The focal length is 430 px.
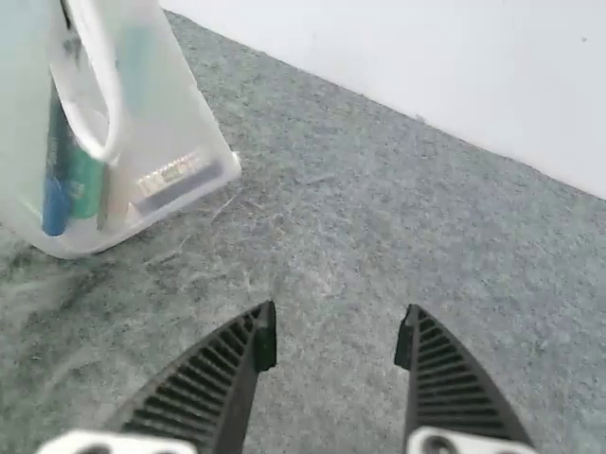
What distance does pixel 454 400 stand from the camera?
88 mm

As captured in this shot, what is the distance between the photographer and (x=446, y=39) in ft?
1.28

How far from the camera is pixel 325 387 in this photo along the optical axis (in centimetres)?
23.5

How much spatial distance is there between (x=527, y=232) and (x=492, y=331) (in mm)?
107

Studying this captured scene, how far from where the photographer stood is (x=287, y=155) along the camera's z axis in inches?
13.50

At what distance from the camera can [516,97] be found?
40.5 cm

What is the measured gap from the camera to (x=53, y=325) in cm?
22.6

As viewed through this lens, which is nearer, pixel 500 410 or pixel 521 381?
pixel 500 410

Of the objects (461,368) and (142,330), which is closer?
(461,368)

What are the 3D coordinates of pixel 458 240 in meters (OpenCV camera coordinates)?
(0.111, 0.010, 0.322)

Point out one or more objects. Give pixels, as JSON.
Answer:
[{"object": "stationery", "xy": [60, 179]}]

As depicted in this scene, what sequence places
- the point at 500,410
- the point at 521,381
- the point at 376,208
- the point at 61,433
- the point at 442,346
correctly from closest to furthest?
the point at 500,410 < the point at 442,346 < the point at 61,433 < the point at 521,381 < the point at 376,208

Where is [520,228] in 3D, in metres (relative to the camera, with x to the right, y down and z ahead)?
(0.168, 0.001, 0.345)

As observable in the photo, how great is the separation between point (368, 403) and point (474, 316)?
98 millimetres

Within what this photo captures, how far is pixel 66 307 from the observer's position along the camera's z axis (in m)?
0.23

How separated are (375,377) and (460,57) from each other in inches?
12.04

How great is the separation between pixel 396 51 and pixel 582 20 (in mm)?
154

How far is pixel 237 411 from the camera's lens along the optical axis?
0.09 metres
